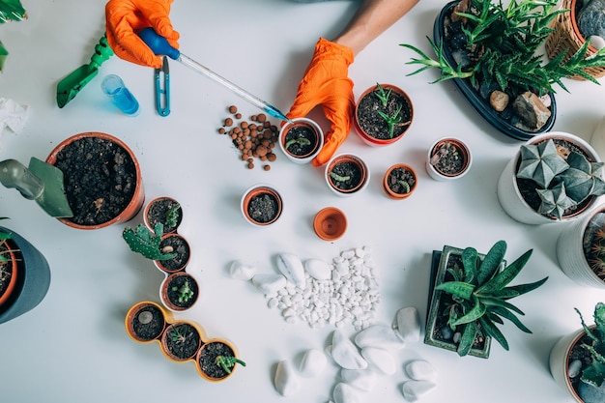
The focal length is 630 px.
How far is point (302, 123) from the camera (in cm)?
89.1
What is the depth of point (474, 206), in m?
0.901
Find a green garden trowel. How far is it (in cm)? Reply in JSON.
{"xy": [83, 73], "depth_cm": 90.1}
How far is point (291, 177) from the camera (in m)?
0.904
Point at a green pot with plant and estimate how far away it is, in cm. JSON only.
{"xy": [474, 299], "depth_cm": 80.6}
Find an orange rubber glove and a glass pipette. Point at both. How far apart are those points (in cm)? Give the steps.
Orange rubber glove: at (328, 94), depth ≈ 89.3 cm
Glass pipette: at (192, 64), depth ≈ 82.4 cm
Offset across the image ≈ 18.1 cm
Depth offset = 89.3 - 82.4 = 6.9 cm
Straight-line distance = √(offset across the image² + depth offset²) = √(18.1² + 6.9²) = 19.4 cm
